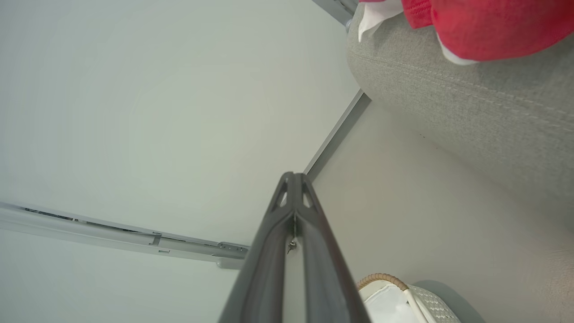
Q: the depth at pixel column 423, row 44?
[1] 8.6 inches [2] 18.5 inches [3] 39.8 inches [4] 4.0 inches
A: 1
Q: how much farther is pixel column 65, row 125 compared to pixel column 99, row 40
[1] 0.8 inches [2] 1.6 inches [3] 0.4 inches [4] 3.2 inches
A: 4
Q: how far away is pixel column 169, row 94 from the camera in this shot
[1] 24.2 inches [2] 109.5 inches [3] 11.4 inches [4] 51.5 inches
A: 1
